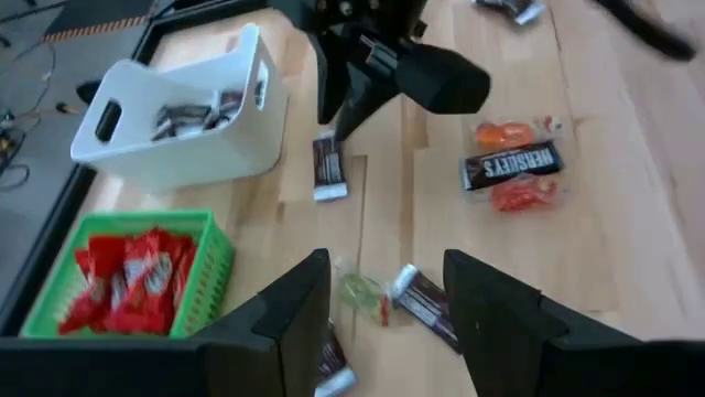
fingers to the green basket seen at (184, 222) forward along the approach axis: 18.2 cm.
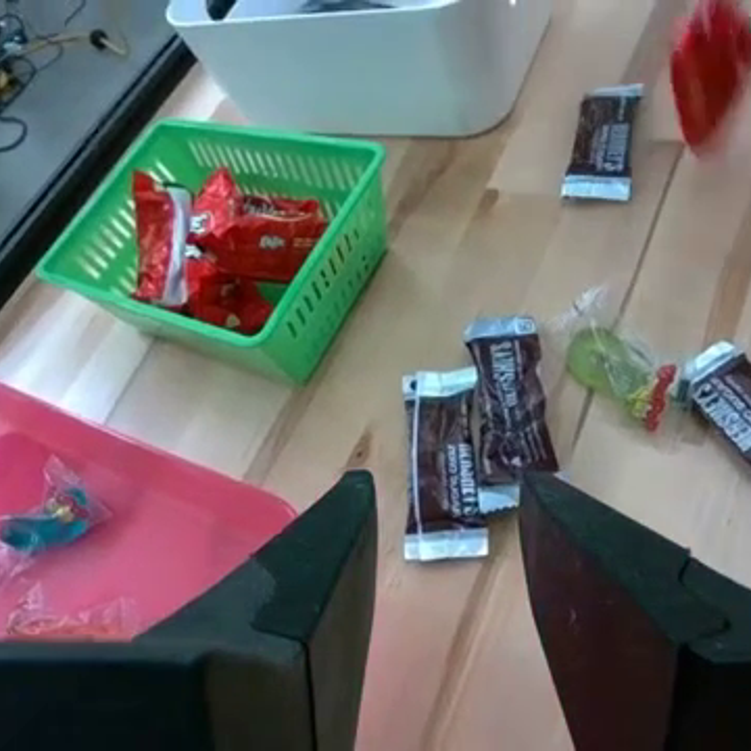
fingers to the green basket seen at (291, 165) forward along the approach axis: 25.7 cm.
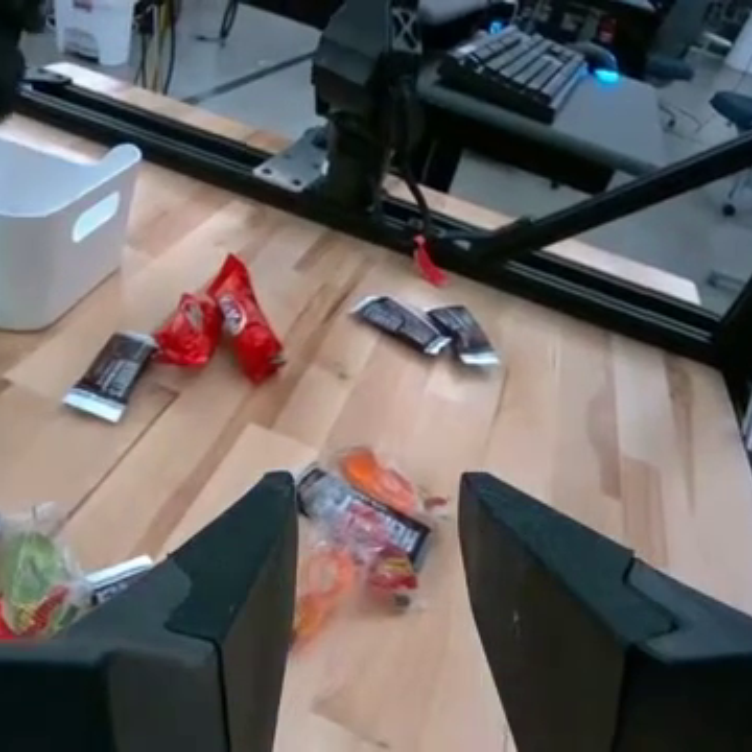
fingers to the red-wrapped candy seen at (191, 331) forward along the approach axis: 29.7 cm.
